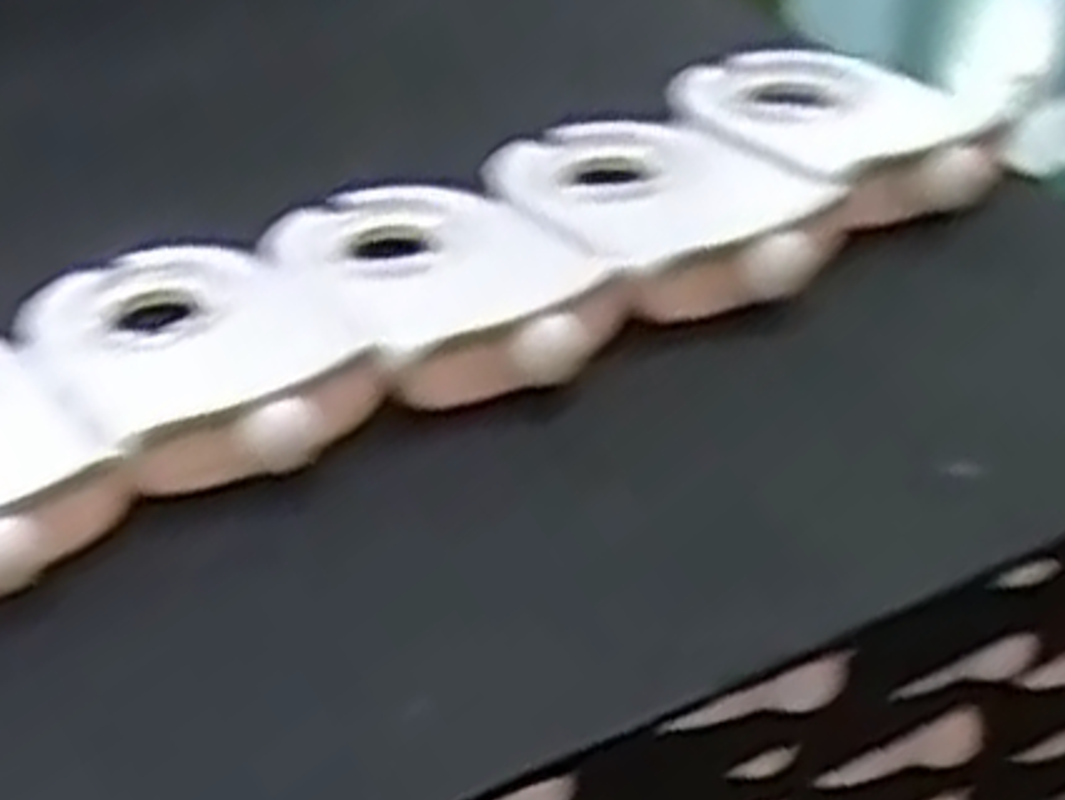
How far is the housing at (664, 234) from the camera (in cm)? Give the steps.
Edges: (494, 153), (808, 281)
Real size ≈ 7.9 cm
Apparent size = sqrt((808 - 494)^2 + (281 - 153)^2) = 339 px
Focal length ≈ 1780 px
Distance = focal length * real size / apparent size = 1780 * 7.9 / 339 = 41.5 cm
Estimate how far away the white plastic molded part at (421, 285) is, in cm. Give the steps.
Edges: (268, 260), (603, 262)
Real size ≈ 7.4 cm
Apparent size = sqrt((603 - 268)^2 + (262 - 260)^2) = 335 px
Distance = focal length * real size / apparent size = 1780 * 7.4 / 335 = 39.3 cm
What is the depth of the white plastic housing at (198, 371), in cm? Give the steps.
Edges: (126, 254), (294, 469)
Real size ≈ 5.7 cm
Apparent size = sqrt((294 - 126)^2 + (469 - 254)^2) = 273 px
Distance = focal length * real size / apparent size = 1780 * 5.7 / 273 = 37.2 cm
